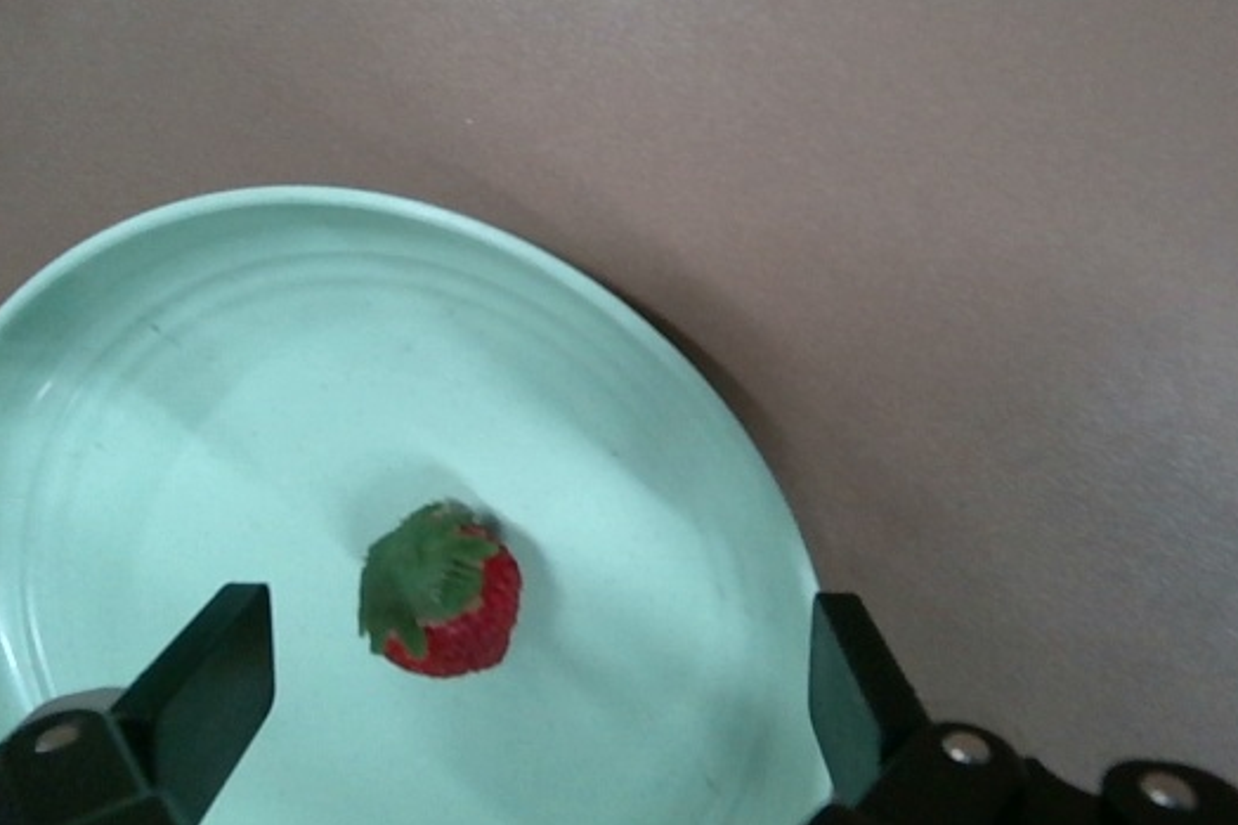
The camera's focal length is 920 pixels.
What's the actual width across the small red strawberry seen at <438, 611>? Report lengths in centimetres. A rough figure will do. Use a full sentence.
A gripper closing on the small red strawberry seen at <438, 611> needs an opening of about 3 cm.
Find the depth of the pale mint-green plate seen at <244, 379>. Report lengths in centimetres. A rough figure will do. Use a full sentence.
Seen from the camera, the pale mint-green plate seen at <244, 379> lies at a depth of 20 cm.
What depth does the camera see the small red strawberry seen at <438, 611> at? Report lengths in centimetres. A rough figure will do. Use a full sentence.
The range from the camera to the small red strawberry seen at <438, 611> is 17 cm.
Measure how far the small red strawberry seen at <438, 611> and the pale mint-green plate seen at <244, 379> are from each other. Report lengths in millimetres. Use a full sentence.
The small red strawberry seen at <438, 611> and the pale mint-green plate seen at <244, 379> sit about 68 mm from each other.
